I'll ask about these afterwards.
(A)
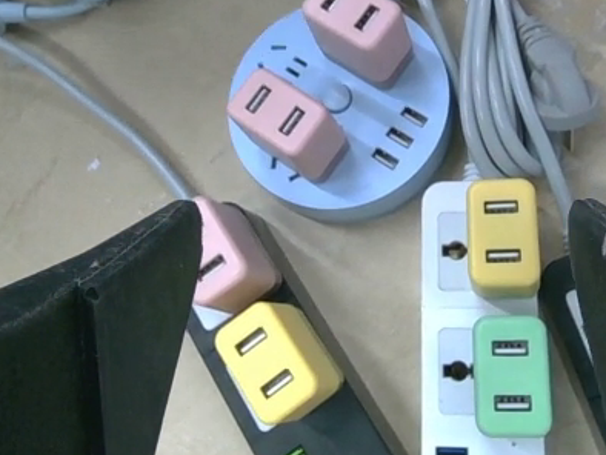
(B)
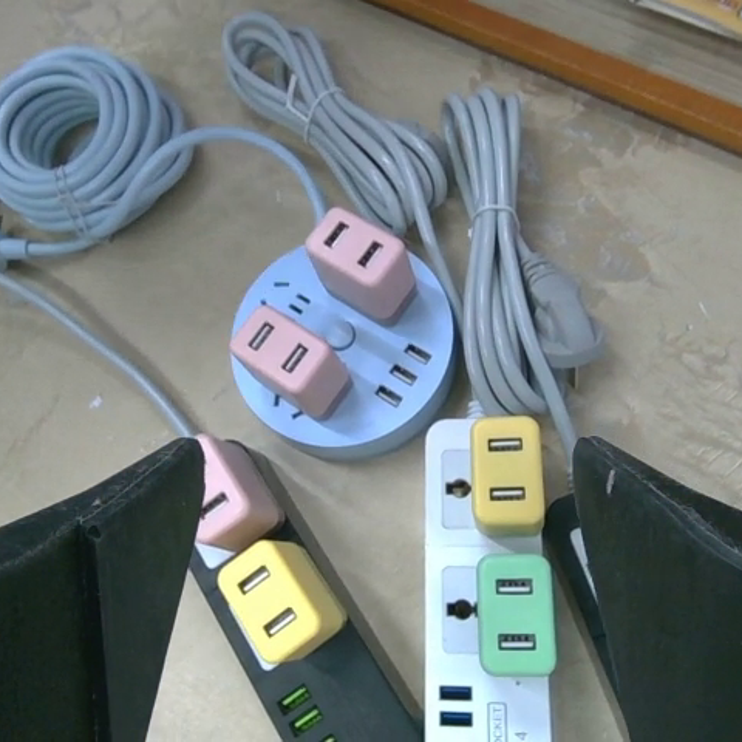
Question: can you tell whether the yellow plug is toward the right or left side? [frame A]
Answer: Right

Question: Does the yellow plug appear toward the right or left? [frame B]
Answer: Right

